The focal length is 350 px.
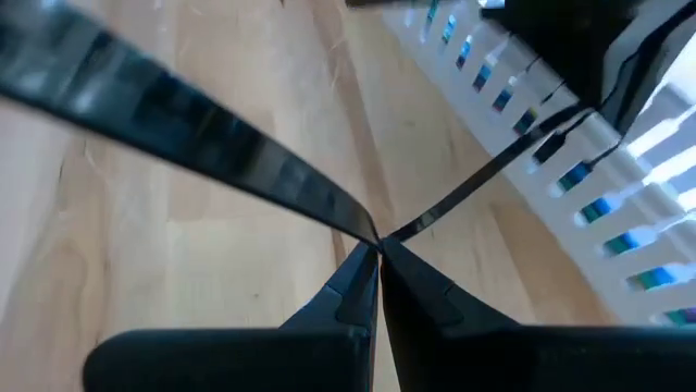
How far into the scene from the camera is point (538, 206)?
0.154 m

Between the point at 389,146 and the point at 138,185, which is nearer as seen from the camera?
the point at 138,185

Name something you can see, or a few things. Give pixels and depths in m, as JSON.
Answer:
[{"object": "ziptie", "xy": [479, 175], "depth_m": 0.161}]

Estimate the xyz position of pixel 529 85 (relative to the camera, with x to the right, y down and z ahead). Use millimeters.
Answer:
(69, -43, 134)

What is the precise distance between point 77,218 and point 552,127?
178 mm

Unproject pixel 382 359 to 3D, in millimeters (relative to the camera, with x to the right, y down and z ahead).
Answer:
(11, 55, 119)

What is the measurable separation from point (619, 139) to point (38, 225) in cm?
20.1

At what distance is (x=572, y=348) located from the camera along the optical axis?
3.4 cm

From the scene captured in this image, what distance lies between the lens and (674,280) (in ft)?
0.371

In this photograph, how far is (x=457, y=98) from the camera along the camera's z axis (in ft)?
0.569

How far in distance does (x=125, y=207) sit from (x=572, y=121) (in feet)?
0.546

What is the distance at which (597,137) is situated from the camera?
0.120 meters

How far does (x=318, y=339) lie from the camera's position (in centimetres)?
3.3

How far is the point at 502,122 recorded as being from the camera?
0.153 meters

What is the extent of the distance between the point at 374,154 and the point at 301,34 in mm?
83

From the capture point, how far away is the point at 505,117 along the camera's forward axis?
0.494 feet

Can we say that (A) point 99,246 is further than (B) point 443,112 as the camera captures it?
No

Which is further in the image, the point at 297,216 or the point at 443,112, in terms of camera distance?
the point at 443,112
